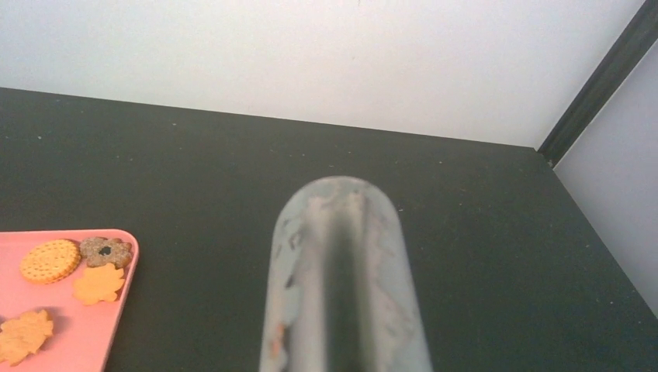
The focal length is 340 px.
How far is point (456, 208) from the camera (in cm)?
45.5
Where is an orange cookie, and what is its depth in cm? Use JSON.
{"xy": [97, 287], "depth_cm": 30.5}
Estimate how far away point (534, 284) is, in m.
0.383
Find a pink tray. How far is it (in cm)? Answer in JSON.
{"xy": [76, 349], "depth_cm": 27.7}
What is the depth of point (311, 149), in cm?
51.1
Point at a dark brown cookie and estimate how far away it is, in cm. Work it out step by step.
Location: (103, 251)
Edges: (79, 251), (131, 254)
Apparent size = √((131 - 79)² + (254 - 251)²) = 52 px
Real size ≈ 5.0 cm
Depth = focal length · real size / apparent size = 340 · 5.0 / 52 = 32.7 cm
